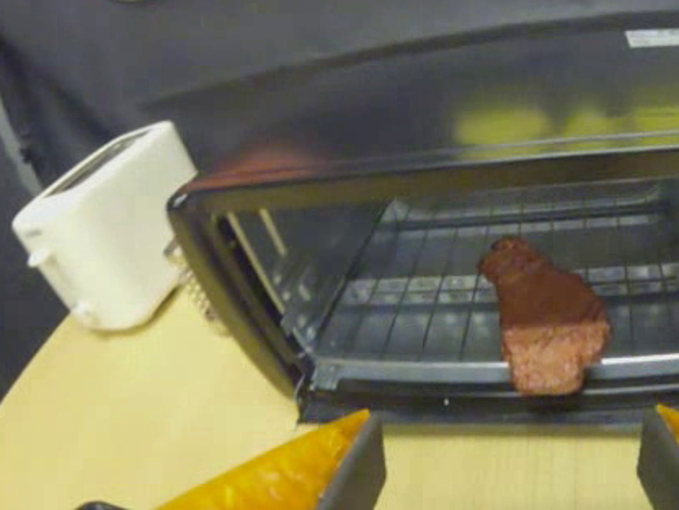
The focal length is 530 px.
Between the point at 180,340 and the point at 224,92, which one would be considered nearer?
the point at 180,340

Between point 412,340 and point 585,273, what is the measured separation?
0.126 metres

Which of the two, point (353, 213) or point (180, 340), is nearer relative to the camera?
point (353, 213)

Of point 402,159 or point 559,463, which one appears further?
point 559,463

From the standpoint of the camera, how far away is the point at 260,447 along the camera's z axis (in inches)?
13.38

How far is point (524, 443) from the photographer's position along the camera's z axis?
28.1 centimetres

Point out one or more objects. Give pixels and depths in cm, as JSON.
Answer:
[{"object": "black toaster oven", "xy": [536, 275], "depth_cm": 29.3}]

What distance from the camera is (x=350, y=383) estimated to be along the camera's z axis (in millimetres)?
319

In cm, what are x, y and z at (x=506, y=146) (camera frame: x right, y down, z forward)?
(6.1, -4.7, 18.5)

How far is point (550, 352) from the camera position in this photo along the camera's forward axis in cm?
24.7

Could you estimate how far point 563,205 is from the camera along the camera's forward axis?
0.396m

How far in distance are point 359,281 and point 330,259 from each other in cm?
2.9

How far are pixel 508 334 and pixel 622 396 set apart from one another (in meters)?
0.075

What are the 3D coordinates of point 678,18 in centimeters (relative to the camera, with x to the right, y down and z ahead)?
(33.2, -28.5, 40.7)

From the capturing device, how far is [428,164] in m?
0.190

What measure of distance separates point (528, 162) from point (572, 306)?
0.424 feet

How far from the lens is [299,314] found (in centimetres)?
32.6

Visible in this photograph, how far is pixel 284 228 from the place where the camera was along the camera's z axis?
32.0 centimetres
